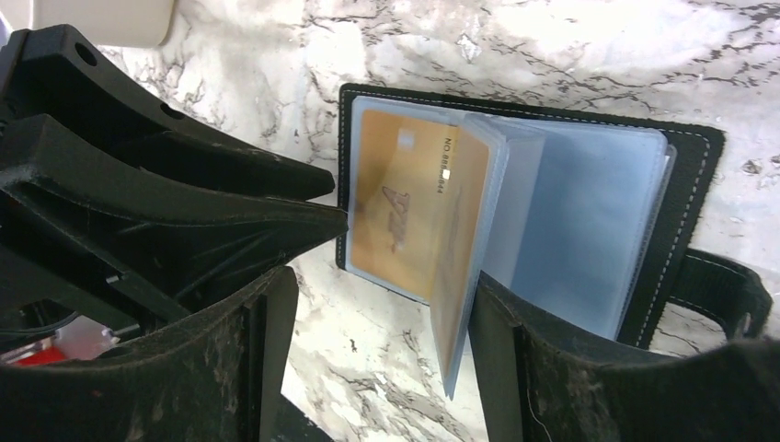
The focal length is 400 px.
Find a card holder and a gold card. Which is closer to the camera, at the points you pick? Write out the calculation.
Card holder: at (597, 161), depth ~ 14.0 cm
Gold card: at (407, 145), depth ~ 18.2 cm
Comparison: 14.0 < 18.2
Closer to the camera: card holder
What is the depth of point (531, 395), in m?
0.077
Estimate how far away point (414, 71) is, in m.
0.182
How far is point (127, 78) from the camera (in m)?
0.147
